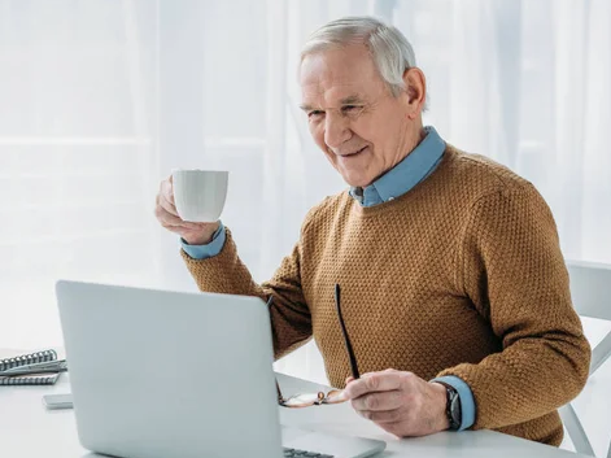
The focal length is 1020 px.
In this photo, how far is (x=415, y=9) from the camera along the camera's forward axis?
136 inches

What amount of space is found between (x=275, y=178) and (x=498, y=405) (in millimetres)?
1925

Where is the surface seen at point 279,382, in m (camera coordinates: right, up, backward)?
(-0.04, -0.23, -1.53)

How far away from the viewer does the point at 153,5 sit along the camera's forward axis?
113 inches

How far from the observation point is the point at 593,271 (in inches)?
64.2

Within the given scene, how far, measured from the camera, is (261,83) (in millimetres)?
3088

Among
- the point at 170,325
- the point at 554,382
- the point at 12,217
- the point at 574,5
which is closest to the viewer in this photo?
the point at 170,325

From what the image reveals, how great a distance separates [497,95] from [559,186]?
1.52 feet

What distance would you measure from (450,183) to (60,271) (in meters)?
1.54

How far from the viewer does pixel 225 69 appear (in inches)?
119

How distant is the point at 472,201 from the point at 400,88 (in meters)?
0.23

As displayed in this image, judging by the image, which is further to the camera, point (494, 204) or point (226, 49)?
point (226, 49)

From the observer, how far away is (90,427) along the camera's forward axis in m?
1.16

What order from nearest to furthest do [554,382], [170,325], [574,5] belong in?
[170,325] < [554,382] < [574,5]

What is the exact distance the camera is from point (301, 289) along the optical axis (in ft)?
5.90

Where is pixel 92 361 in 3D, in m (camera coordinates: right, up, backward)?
(-0.24, -0.15, -1.14)

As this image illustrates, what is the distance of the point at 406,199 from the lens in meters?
1.60

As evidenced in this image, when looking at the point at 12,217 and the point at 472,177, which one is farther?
the point at 12,217

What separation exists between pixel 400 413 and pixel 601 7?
9.96 ft

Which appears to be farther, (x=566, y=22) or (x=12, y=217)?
(x=566, y=22)

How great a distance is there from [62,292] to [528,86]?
2890mm

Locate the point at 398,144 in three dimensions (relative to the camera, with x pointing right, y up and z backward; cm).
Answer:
(15, 13, -162)

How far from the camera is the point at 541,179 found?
382 centimetres
